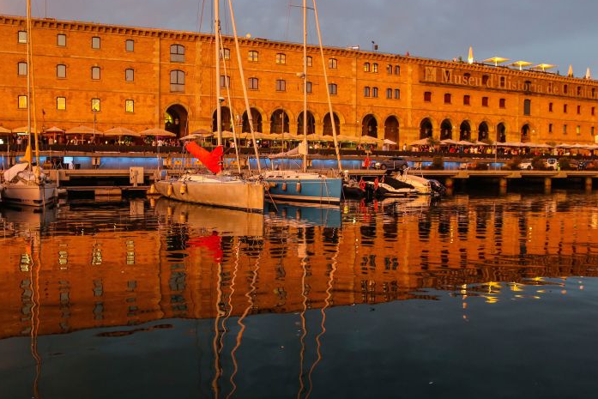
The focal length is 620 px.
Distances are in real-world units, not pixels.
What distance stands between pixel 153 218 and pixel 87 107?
92.9ft

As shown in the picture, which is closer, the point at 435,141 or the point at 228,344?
the point at 228,344

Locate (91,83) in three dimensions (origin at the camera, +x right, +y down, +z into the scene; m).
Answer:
(-16.49, -9.21, 48.89)

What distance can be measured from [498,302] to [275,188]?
71.1 ft

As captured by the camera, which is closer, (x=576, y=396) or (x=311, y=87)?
(x=576, y=396)

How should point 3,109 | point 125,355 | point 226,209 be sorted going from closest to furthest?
point 125,355 < point 226,209 < point 3,109

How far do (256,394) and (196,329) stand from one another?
7.56ft

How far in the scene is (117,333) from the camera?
25.5 ft

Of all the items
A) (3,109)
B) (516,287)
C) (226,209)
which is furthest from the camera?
(3,109)

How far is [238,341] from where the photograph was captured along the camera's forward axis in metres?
7.36

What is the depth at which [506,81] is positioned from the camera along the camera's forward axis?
69.1 metres

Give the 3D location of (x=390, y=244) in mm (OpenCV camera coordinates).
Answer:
(2453, 1214, 16480)

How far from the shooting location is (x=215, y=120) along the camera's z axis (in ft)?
172

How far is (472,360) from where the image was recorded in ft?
22.2

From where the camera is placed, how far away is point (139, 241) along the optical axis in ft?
55.8

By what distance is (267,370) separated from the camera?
6396mm

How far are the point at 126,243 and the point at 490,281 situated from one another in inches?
382

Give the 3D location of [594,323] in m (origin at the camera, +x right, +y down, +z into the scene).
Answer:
(3.98, 1.68, 8.34)

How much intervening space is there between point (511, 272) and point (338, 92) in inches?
1848

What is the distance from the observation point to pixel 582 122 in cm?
7545

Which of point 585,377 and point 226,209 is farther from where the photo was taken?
point 226,209

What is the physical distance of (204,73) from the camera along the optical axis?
51976 mm

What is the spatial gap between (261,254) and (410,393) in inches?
349
